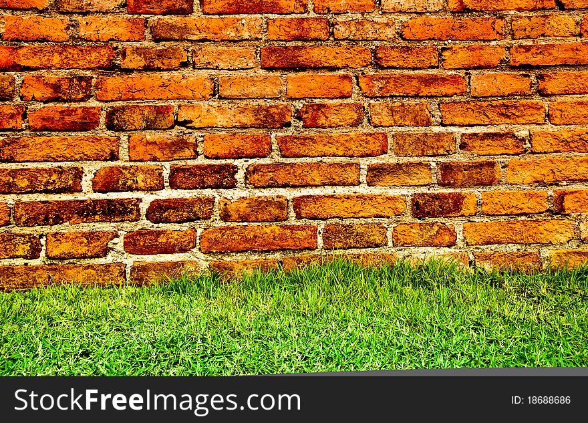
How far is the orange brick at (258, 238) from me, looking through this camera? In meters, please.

~1.084 meters

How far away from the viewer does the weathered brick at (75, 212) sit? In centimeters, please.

~105.5 centimeters

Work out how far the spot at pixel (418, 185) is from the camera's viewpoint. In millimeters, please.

~1088 millimeters

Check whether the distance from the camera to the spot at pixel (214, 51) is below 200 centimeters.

yes

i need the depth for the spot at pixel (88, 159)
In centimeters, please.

~105.1 centimeters

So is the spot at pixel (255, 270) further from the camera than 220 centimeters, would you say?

no

